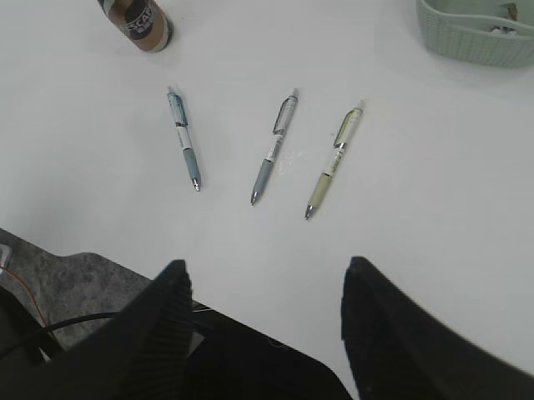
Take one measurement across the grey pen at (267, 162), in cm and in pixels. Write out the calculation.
Real size ≈ 14.8 cm
Opposite edges: (253, 204), (295, 88)
Size in the image = √((295 − 253)² + (204 − 88)²) = 123 px
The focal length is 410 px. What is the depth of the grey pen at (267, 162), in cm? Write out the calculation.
Depth = focal length × real size ÷ size in the image = 410 × 14.8 ÷ 123 = 49.3 cm
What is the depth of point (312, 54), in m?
0.500
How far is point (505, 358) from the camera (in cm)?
37.5
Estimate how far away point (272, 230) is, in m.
0.462
